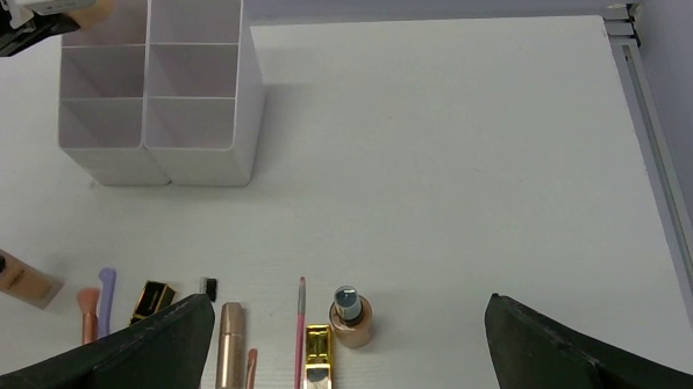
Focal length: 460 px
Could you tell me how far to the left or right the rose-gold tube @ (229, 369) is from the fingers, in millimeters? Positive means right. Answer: -104
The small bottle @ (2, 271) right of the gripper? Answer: no
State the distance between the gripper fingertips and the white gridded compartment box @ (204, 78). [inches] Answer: 16.7
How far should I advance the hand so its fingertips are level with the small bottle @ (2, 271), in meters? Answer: 0.163
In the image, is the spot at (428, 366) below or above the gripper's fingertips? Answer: below
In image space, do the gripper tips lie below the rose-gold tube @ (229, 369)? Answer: no
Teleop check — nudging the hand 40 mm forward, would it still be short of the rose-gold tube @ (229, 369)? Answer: yes
